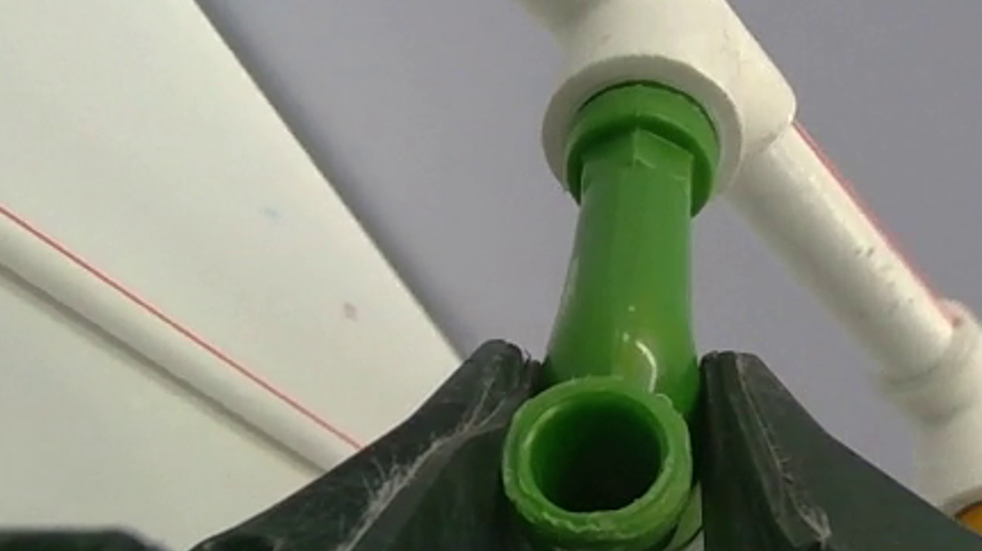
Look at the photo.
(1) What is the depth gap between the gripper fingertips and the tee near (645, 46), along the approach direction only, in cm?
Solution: roughly 5.7cm
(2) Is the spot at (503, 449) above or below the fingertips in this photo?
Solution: below
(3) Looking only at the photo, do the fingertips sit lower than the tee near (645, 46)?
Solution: yes
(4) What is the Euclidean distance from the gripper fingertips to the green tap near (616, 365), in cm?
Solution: roughly 2.4cm
